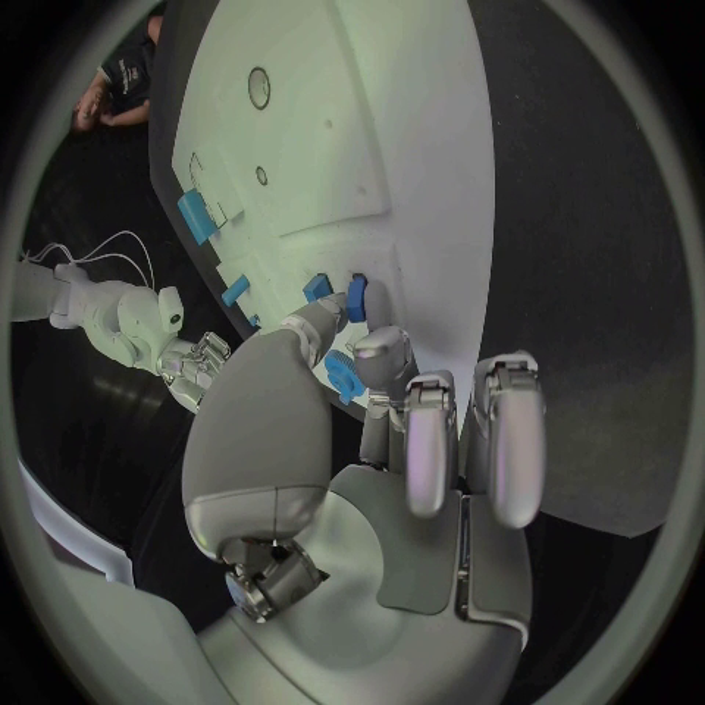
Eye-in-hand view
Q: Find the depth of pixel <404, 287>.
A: 12.0 cm.
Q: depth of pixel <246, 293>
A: 26.4 cm.
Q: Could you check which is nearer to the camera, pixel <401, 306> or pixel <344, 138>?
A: Pixel <344, 138>.
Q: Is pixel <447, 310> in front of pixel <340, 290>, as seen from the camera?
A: Yes.
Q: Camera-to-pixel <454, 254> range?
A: 8.9 cm.
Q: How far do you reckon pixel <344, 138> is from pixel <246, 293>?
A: 24.8 cm.
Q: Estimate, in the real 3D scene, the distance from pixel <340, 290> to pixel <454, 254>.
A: 8.4 cm.
